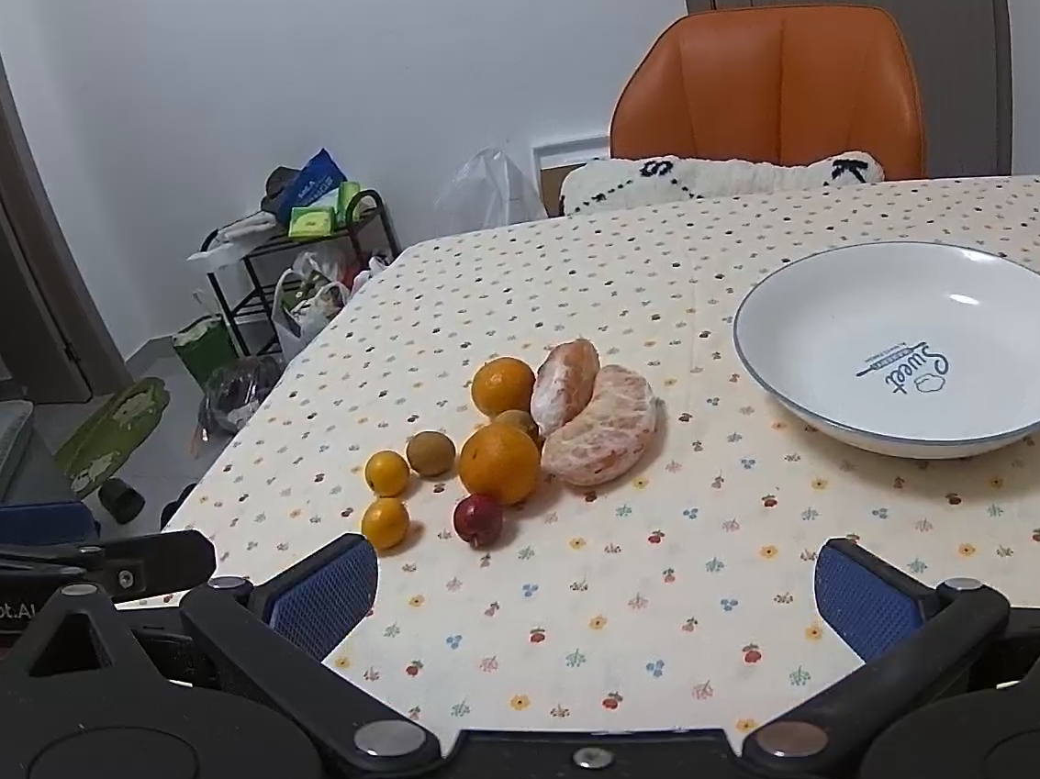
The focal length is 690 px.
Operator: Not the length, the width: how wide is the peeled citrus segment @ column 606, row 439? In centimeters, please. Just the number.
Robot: 4.1
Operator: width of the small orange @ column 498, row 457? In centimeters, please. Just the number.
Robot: 4.1
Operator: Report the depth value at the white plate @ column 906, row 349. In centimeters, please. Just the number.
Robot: 38.7
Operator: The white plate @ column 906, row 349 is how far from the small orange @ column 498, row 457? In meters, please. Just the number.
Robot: 0.248
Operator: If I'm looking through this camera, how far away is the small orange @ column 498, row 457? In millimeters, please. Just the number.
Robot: 335
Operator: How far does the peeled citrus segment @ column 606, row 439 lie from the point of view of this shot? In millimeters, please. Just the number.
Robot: 349
